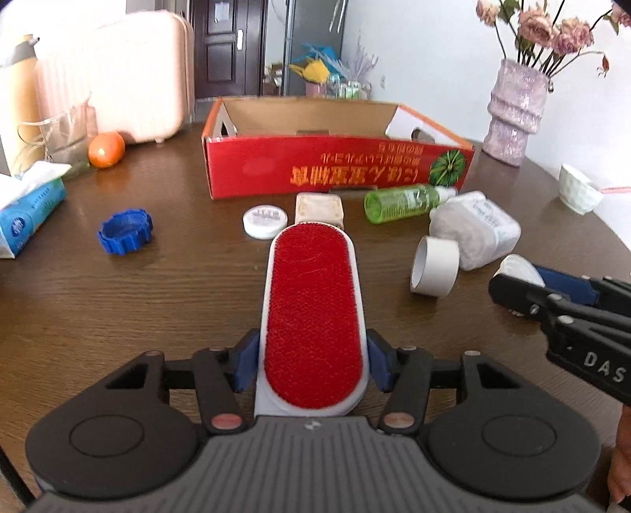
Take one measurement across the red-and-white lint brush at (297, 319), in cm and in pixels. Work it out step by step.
Actual size ≈ 5.1 cm
Endpoints: (261, 317), (364, 323)
Apparent size = sqrt((364 - 261)^2 + (323 - 317)^2) = 103 px
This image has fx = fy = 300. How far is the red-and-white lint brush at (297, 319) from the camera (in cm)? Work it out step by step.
Depth = focal length * actual size / apparent size = 300 * 5.1 / 103 = 14.9 cm
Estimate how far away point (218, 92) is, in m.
3.885
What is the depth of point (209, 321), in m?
0.191
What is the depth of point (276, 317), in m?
0.144
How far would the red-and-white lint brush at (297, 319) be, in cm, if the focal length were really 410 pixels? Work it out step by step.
Depth = focal length * actual size / apparent size = 410 * 5.1 / 103 = 20.3 cm
